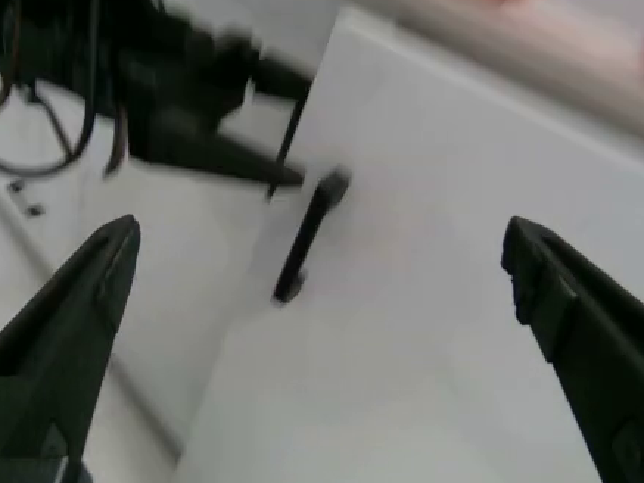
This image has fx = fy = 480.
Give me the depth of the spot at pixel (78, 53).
Approx. 23.7 centimeters

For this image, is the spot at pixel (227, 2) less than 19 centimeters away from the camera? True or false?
False

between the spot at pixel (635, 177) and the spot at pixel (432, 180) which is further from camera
The spot at pixel (432, 180)

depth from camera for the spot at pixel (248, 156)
Approx. 23.9 centimeters

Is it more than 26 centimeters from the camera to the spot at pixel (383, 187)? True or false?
True

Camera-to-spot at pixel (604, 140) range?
Approx. 25.9 centimeters

